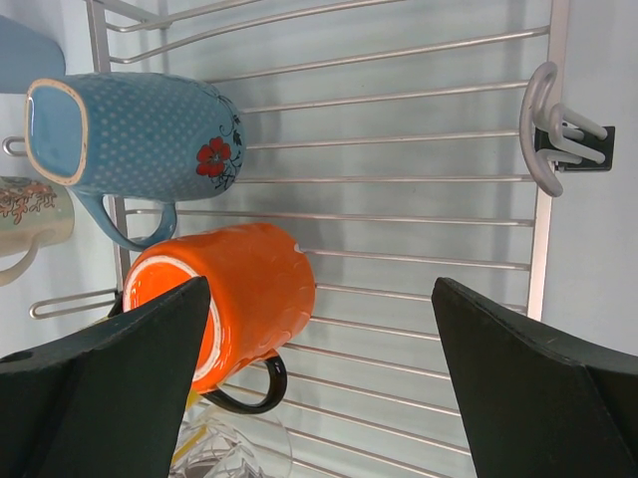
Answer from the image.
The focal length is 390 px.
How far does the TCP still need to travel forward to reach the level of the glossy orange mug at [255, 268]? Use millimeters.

It's 44 mm.

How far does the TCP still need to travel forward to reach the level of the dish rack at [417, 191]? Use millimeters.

It's 113 mm.

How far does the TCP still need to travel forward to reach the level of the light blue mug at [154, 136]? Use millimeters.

It's 91 mm.

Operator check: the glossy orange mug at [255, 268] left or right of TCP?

Left for the glossy orange mug at [255, 268].

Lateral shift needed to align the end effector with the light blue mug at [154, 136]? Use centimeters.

Probably 9 cm to the left.

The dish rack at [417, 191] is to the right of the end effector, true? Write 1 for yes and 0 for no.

1

